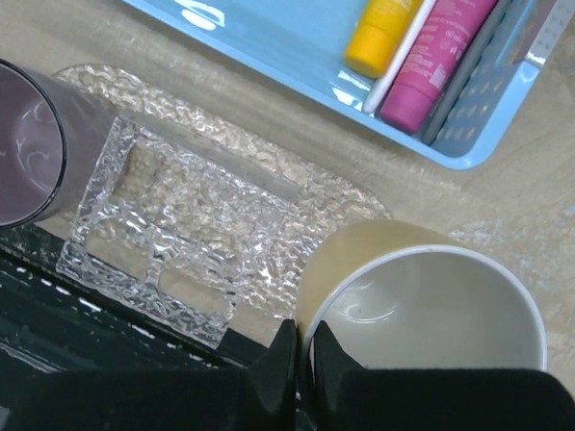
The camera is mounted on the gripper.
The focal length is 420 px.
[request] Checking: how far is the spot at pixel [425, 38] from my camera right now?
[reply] Looks like 260 mm.
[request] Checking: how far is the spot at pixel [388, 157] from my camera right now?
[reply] Looks like 296 mm.
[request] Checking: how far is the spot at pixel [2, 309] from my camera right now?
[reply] Looks like 332 mm.
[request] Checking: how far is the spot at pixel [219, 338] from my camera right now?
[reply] Looks like 327 mm.
